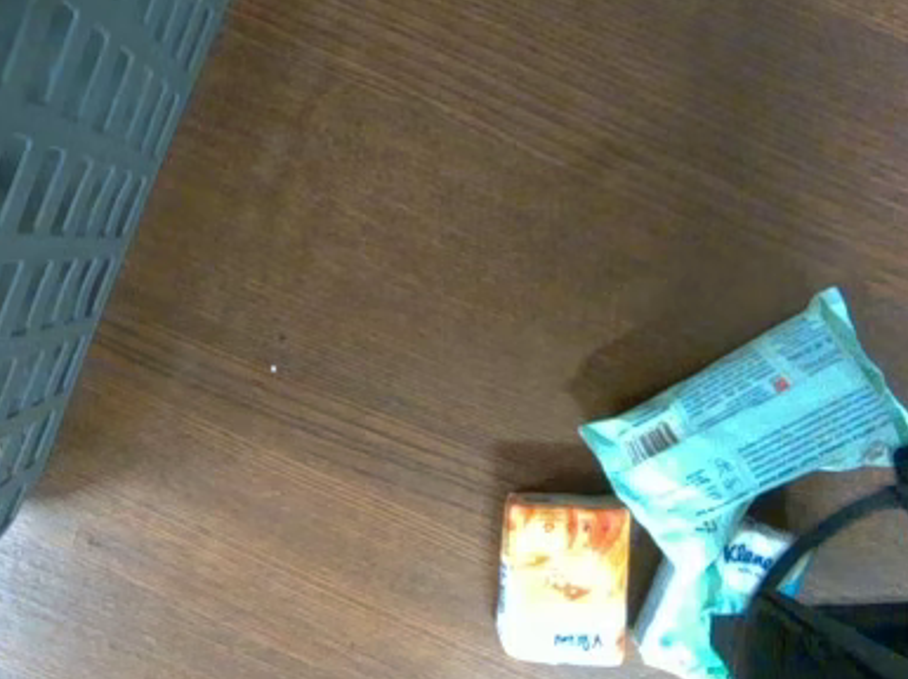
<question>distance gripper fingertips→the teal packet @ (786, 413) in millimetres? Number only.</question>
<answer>282</answer>
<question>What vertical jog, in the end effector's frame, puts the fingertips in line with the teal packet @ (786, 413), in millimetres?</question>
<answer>down: 83</answer>
